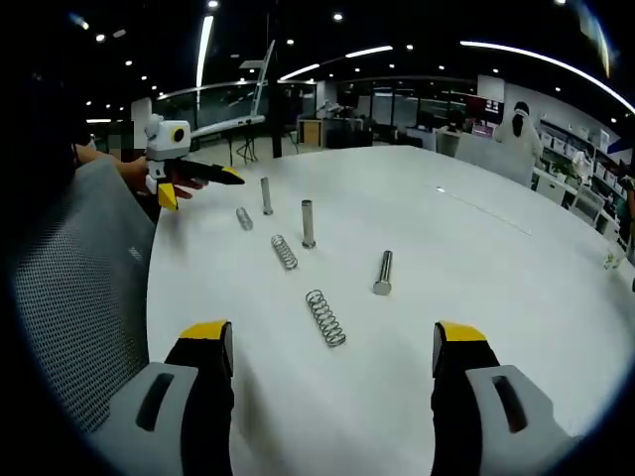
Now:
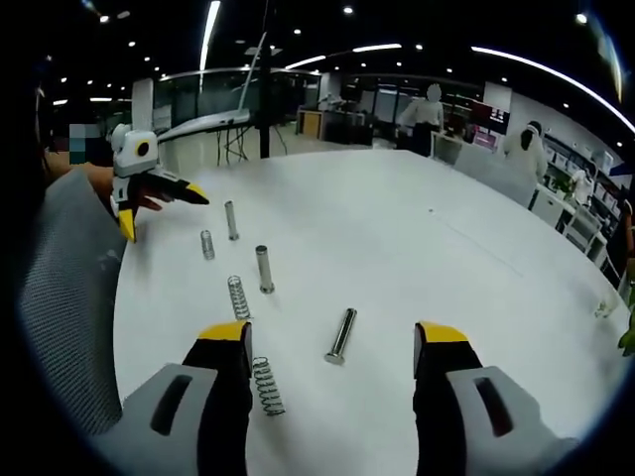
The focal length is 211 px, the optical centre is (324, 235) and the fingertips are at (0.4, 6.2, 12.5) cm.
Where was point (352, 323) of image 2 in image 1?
[391, 260]
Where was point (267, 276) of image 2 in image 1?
[310, 228]
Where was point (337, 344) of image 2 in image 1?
[382, 275]
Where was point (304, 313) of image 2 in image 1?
[346, 259]
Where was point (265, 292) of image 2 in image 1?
[307, 247]
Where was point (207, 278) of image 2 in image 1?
[249, 242]
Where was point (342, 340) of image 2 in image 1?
[385, 271]
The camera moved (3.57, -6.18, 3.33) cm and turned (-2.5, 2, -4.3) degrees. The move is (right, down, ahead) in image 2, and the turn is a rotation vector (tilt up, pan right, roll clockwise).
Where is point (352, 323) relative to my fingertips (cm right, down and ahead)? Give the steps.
Match in image 1: (391, 260)
Lens distortion: small
Without the rotation = (391, 260) rotated by (2.5, -2, 4.3) degrees = (381, 255)
Disparity in y = 255 - 323 = -68 px
Pixels from centre = 255 - 235 = 20 px
Depth = (focal length * move down - pixels from centre * move ahead) / disparity = (211 * (-6.18) - 20 * 3.33) / (-68) = (-1303.98 - 66.6) / (-68) = -1370.58 / (-68) = 20.2 cm
Right of the camera ≈ 2.8 cm
Down from the camera ≈ 9.0 cm
From the fingertips = (right, down, depth) - fingertips = (2.8, 9.0, 20.2) - (0.4, 6.2, 12.5) = (2.4, 2.8, 7.7) cm
Between the fingers? no
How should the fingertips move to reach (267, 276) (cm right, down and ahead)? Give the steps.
Match in image 1: (310, 228)
Lens distortion: small
Without the rotation = (310, 228) rotated by (2.5, -2, 4.3) degrees = (303, 217)
Disparity in y = 217 - 276 = -59 px
Pixels from centre = 217 - 235 = -18 px
Depth = (focal length * move down - pixels from centre * move ahead) / disparity = (211 * (-6.18) - (-18) * 3.33) / (-59) = (-1303.98 - (-59.94)) / (-59) = -1244.04 / (-59) = 21.1 cm
Right of the camera ≈ -6.0 cm
Down from the camera ≈ 4.2 cm
From the fingertips = (right, down, depth) - fingertips = (-6.0, 4.2, 21.1) - (0.4, 6.2, 12.5) = (-6.4, -2.0, 8.6) cm
Between the fingers? no
